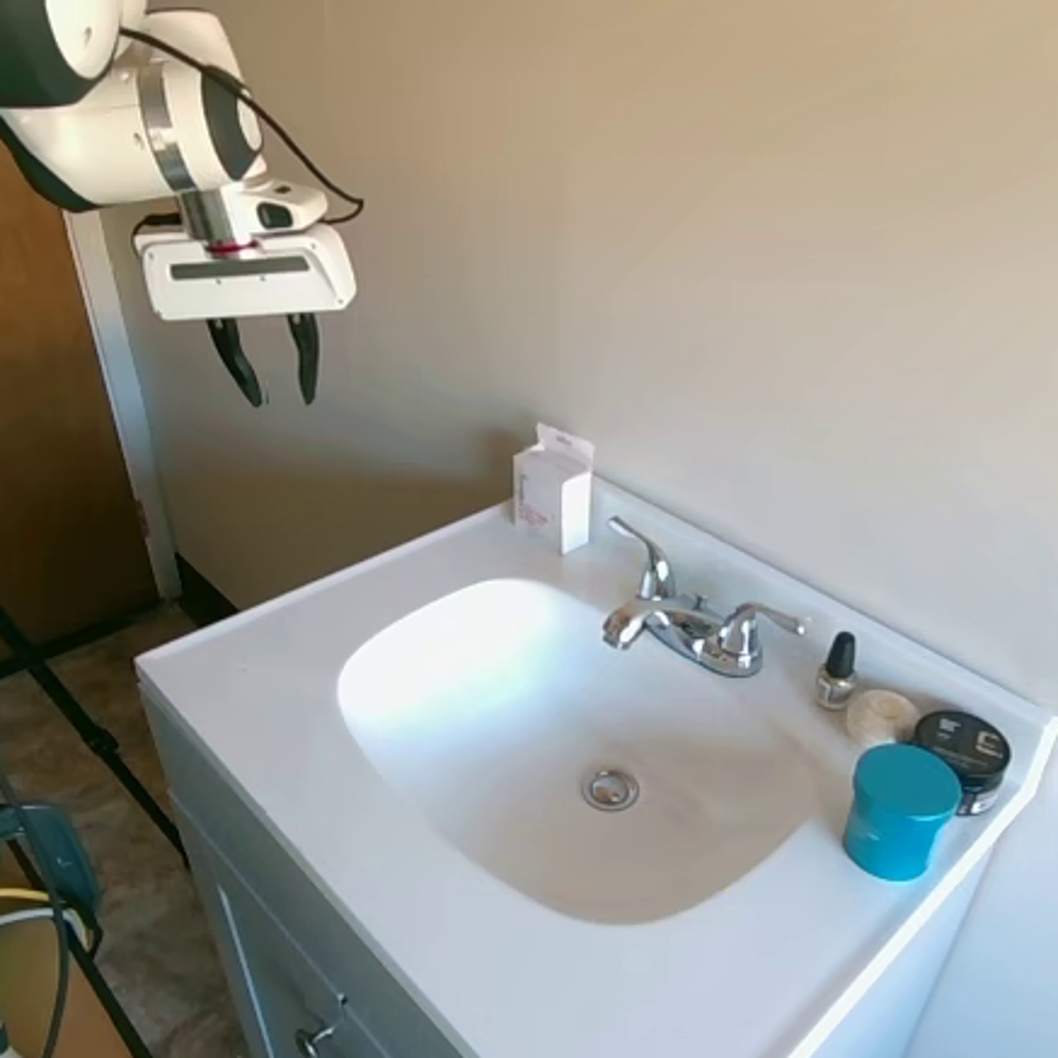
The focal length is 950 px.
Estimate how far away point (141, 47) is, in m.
0.770
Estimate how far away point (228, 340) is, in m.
0.940
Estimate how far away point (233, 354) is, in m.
0.948
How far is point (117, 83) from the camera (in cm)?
71.4
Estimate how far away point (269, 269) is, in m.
0.889
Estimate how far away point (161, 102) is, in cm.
71.2
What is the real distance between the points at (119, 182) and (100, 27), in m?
0.382
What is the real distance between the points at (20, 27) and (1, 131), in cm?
36.4
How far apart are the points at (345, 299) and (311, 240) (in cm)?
6.0
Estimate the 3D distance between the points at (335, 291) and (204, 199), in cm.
13.2
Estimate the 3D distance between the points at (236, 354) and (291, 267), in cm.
11.8
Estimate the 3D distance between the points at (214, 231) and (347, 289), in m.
0.124
